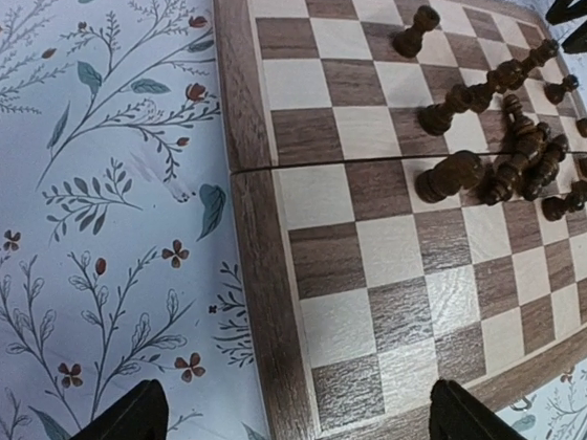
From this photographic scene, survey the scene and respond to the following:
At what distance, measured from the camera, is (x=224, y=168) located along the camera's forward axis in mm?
177

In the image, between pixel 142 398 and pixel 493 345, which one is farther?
pixel 493 345

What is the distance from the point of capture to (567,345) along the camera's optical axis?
17.2cm

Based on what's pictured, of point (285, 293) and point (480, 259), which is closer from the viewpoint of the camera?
point (285, 293)

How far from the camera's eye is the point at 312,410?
13.7 centimetres

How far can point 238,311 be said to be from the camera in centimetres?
16.4

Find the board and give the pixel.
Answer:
[266, 322]

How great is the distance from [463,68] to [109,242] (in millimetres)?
226

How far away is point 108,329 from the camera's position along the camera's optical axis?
0.150 m

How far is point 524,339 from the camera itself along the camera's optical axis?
165 mm

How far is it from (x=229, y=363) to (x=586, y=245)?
0.790ft

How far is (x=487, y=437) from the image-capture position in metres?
0.060

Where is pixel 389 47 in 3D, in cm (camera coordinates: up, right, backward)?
(9.9, 5.5, -18.3)

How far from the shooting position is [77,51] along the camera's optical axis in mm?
173

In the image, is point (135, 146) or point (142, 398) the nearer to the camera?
point (142, 398)

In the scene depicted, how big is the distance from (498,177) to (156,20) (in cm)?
22.0

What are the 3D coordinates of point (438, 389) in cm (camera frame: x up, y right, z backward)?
(-4.9, 4.2, -9.0)

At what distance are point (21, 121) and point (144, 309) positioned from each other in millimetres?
131
